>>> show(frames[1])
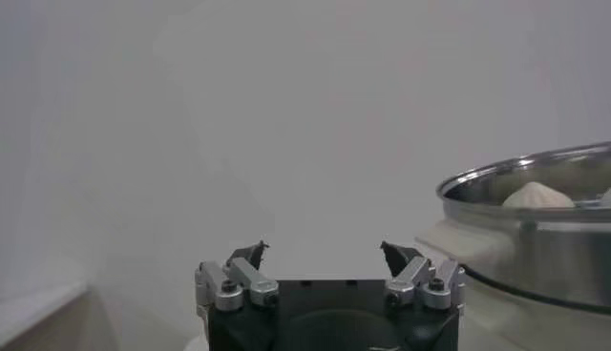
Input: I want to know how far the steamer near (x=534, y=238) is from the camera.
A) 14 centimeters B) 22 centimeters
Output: B) 22 centimeters
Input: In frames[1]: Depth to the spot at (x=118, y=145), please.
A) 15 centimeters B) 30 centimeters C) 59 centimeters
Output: C) 59 centimeters
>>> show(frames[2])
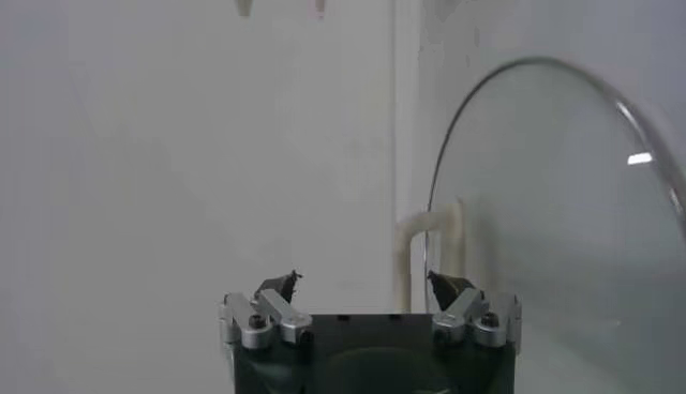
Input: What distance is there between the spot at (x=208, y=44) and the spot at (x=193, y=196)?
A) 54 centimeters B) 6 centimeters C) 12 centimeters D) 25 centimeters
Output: D) 25 centimeters
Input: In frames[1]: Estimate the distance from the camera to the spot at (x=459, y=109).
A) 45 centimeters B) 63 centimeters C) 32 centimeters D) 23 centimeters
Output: B) 63 centimeters
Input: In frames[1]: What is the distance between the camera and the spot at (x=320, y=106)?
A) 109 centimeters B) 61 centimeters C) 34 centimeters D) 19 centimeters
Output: B) 61 centimeters
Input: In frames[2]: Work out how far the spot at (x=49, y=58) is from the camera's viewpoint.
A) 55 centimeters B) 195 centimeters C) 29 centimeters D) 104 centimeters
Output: A) 55 centimeters
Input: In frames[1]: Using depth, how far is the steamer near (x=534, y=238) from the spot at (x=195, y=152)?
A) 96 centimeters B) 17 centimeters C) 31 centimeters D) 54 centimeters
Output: D) 54 centimeters
